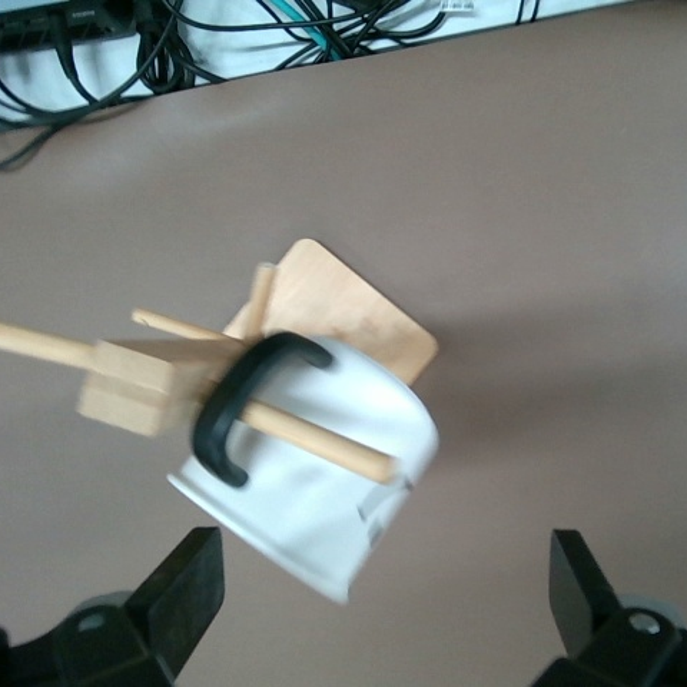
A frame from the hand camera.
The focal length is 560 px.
Q: Please state the horizontal and vertical adjustment that aligns the gripper's axis with the peg at (325,445).
A: 2.2 centimetres to the left; 2.8 centimetres up
Q: to point at the cup at (319,473) how must the gripper move in left right and up down
A: 3.0 centimetres to the left; 0.9 centimetres up
Q: fingertips to the peg at (325,445), forward component along the tool axis only?
A: roughly 2.5 centimetres
Q: Approach-axis distance from fingertips to the cup at (319,473), please.
A: roughly 5.5 centimetres
